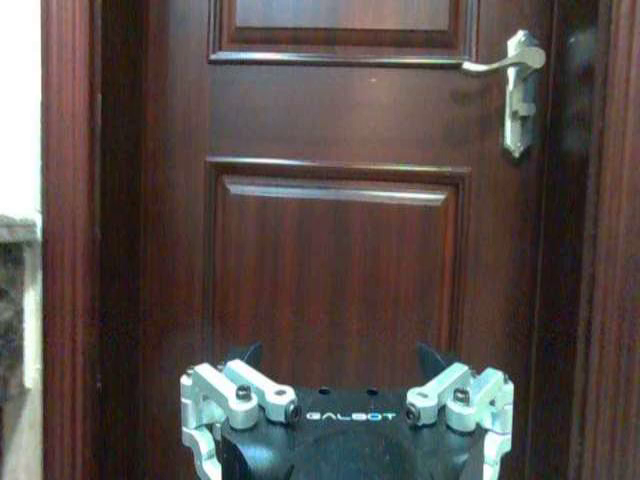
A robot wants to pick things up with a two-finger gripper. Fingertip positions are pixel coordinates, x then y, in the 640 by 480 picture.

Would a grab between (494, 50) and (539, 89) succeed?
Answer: Yes

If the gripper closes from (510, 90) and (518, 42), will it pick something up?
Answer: Yes

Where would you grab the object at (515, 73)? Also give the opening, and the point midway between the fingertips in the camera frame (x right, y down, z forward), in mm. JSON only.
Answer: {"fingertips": [[453, 53], [489, 99]], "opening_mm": 77, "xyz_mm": [226, -193, 498]}

